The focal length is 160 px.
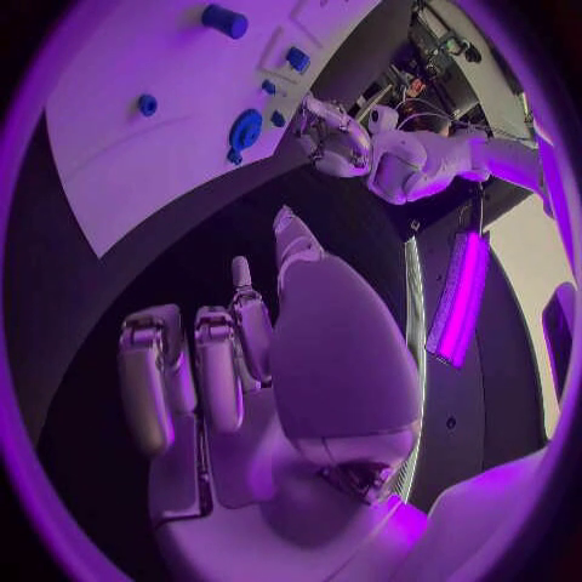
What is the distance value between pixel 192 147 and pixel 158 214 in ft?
0.330

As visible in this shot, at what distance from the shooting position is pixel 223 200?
0.362m

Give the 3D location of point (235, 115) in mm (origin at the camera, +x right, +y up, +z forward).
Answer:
(-71, 197, 176)

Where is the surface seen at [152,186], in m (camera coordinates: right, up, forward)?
(-0.164, 0.103, 0.146)

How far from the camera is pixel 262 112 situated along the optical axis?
0.209 meters

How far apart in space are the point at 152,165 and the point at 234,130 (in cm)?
12.4

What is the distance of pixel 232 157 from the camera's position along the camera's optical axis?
232 millimetres

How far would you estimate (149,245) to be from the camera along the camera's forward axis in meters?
0.225

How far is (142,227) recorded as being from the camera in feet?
0.596

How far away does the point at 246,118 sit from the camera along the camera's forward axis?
0.183m

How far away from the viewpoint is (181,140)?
0.447ft

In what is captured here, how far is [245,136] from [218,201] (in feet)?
0.570

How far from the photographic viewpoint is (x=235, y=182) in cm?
34.4

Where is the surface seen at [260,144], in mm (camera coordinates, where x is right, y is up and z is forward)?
(-53, 240, 287)

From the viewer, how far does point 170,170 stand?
15.6 cm

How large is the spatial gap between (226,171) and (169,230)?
5.45 inches
